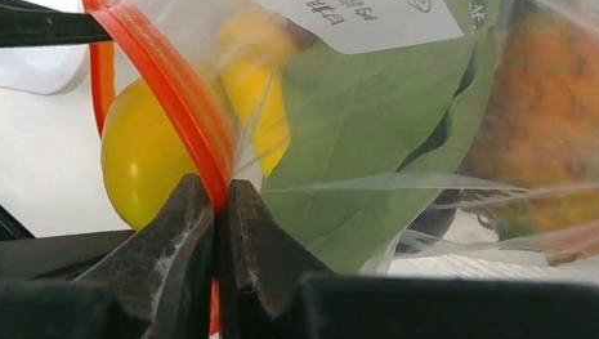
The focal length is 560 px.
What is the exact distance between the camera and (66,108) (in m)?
0.524

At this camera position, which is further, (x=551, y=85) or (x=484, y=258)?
(x=484, y=258)

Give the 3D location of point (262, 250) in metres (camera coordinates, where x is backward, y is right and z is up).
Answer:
(-0.092, -0.006, -0.013)

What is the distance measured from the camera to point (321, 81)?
167mm

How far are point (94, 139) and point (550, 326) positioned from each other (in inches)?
20.50

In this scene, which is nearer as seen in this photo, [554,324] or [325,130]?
[554,324]

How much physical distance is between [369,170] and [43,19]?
0.119 meters

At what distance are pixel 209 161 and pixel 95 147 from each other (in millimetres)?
422

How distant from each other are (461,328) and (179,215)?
82mm

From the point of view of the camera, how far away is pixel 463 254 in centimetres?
35.8

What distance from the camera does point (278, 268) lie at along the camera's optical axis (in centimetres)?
8.5

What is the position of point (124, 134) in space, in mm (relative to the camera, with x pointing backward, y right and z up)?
(-193, -63, 12)

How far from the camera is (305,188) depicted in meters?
0.168

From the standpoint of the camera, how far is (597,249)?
316 millimetres

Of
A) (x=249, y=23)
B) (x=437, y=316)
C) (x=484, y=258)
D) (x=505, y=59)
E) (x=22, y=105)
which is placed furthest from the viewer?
(x=22, y=105)

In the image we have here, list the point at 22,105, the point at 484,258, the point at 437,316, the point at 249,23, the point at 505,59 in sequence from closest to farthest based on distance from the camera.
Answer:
the point at 437,316 → the point at 249,23 → the point at 505,59 → the point at 484,258 → the point at 22,105

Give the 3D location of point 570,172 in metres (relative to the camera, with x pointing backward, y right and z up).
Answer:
(-0.299, 0.134, 0.000)

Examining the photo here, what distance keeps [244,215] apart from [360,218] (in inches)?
3.00

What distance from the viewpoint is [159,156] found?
0.190 metres

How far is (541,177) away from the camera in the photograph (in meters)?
0.301

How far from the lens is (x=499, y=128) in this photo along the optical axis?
11.77 inches

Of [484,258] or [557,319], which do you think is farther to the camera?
[484,258]

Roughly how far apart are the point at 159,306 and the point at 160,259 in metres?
0.021
